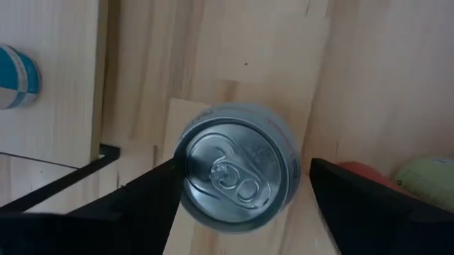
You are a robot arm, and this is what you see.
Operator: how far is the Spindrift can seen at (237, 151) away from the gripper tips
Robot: About 13 millimetres.
